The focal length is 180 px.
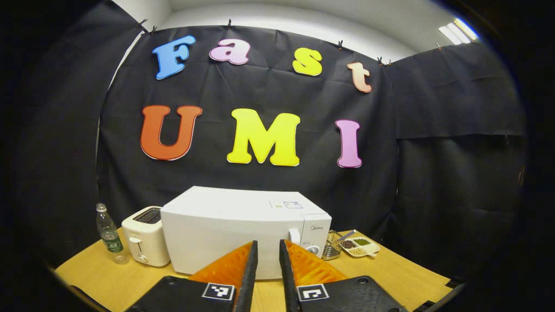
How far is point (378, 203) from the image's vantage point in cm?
86.9

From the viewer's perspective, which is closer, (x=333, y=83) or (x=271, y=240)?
(x=271, y=240)

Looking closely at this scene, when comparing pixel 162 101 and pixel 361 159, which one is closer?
pixel 162 101

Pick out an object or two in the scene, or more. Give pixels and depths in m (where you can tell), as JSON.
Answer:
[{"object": "table", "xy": [394, 275]}, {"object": "microwave", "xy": [247, 229], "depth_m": 0.312}, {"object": "snack tray", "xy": [358, 245], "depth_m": 0.544}, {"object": "door handle", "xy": [295, 235], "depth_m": 0.320}, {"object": "toaster", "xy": [145, 236], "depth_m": 0.289}]

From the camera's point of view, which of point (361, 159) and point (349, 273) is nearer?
point (349, 273)

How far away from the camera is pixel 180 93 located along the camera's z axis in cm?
67.6

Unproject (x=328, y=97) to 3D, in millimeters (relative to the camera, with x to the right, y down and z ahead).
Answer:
(273, -356, 847)

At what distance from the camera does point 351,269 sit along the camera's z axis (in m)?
0.404

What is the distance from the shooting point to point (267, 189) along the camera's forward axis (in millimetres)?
767

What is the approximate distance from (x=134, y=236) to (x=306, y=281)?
0.444m

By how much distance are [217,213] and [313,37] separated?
46.94 inches

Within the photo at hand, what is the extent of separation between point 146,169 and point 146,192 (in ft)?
0.382

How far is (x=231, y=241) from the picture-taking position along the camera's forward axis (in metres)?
0.306

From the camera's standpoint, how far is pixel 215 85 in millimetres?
728

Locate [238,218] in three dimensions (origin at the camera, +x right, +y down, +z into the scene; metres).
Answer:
(-0.075, 0.137, 0.313)

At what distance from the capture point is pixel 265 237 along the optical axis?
32.0 cm

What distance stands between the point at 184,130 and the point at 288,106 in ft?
1.645

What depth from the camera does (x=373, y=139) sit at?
87.9 centimetres
